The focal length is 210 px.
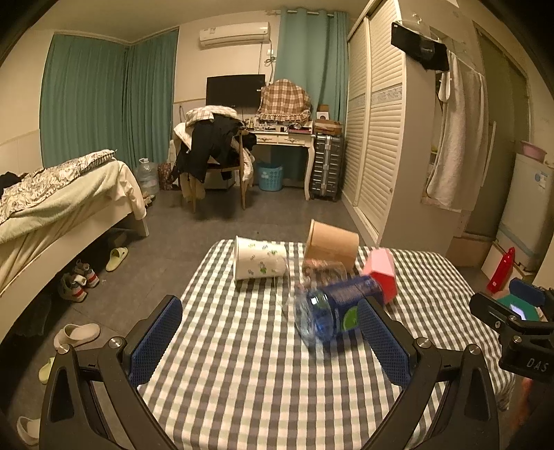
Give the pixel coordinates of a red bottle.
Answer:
(500,270)

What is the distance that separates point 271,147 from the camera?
2.418m

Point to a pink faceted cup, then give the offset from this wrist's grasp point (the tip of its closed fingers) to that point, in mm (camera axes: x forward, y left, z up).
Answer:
[381, 273], offset (149, -164, -18)

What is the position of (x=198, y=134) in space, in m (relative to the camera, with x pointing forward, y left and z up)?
(1.313, 0.499, 0.722)

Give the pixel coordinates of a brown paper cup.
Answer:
(330, 240)

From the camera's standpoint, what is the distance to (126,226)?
1.435m

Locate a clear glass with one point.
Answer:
[325,270]

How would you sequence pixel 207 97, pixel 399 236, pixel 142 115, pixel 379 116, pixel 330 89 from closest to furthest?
1. pixel 399 236
2. pixel 379 116
3. pixel 330 89
4. pixel 207 97
5. pixel 142 115

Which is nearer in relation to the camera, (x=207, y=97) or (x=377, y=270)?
(x=377, y=270)

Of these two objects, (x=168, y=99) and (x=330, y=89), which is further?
(x=168, y=99)

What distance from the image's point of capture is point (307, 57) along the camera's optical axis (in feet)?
6.014

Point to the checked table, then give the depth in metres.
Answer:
[242, 363], 0.218 metres

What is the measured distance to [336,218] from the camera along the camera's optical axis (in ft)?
6.114

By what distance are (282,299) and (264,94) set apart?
8.067 ft

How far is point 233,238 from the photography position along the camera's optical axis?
4.921 feet

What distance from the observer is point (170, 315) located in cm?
9.2

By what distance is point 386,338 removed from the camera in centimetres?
7.5

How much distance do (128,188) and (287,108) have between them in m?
1.840

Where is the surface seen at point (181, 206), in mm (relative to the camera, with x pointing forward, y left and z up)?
(1991, 876, 302)

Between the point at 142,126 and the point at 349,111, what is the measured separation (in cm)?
292.3

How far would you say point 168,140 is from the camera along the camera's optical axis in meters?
2.591

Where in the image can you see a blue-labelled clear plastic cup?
[334, 307]

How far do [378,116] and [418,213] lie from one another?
0.835m
